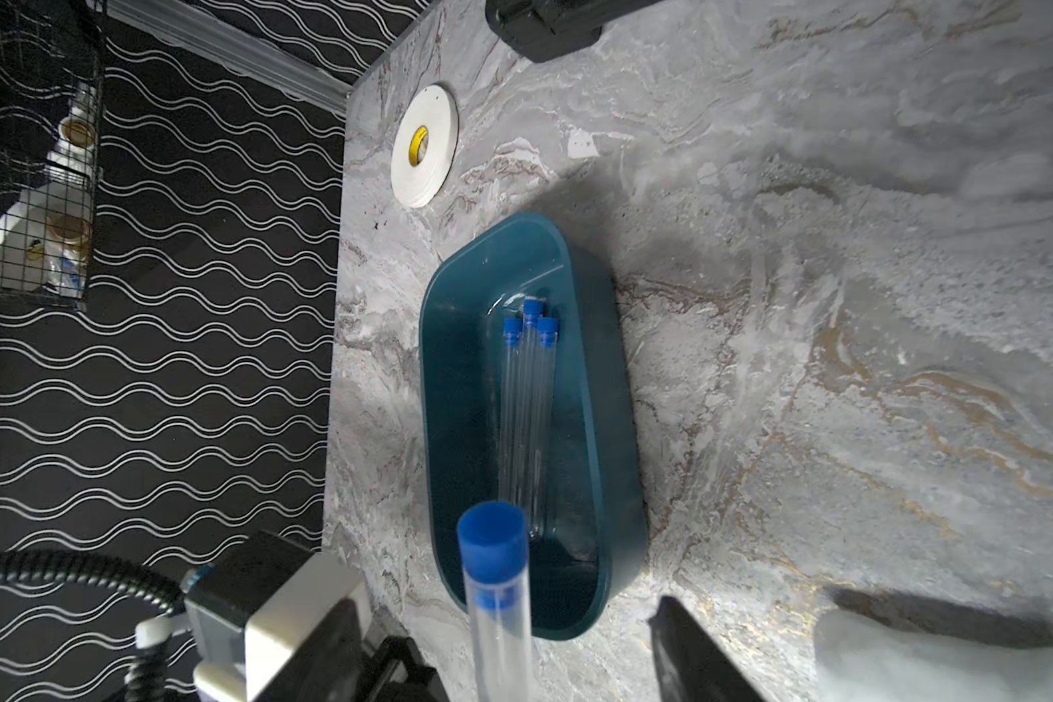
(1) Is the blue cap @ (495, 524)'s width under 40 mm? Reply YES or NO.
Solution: YES
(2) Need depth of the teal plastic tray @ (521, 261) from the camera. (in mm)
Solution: Looks like 344 mm.
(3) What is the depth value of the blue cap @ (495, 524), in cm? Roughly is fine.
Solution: About 10 cm from the camera.
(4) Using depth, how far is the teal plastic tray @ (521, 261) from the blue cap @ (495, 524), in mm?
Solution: Close to 270 mm.
